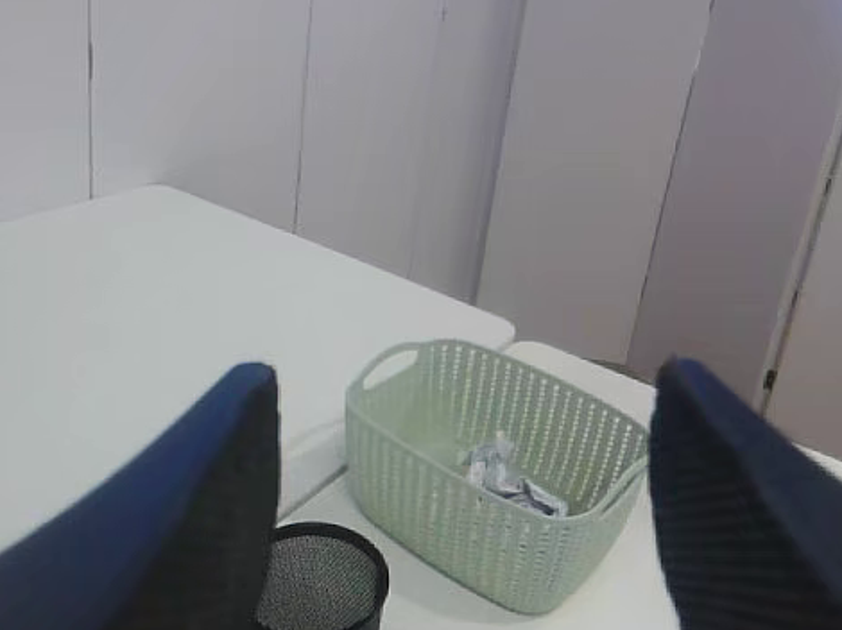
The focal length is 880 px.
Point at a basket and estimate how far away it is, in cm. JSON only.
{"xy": [430, 401], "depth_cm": 77.1}
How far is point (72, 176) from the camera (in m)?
1.20
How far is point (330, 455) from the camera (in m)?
0.78
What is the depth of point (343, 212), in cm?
175.7
